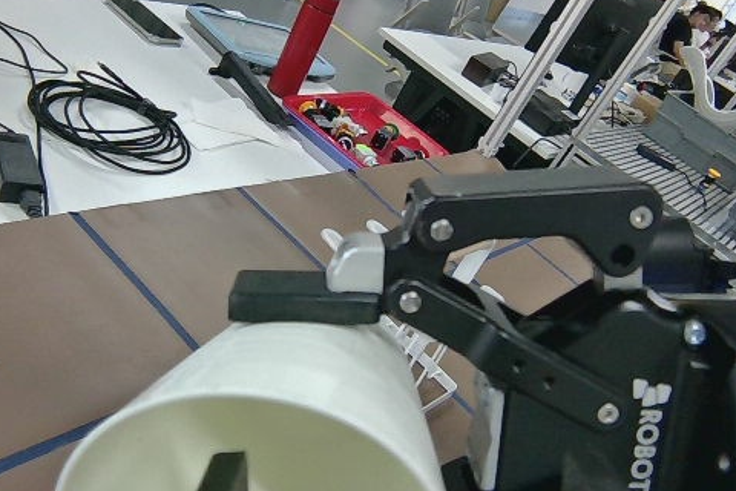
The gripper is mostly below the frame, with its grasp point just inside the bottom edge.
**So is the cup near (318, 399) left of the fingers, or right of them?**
From what I can see, left.

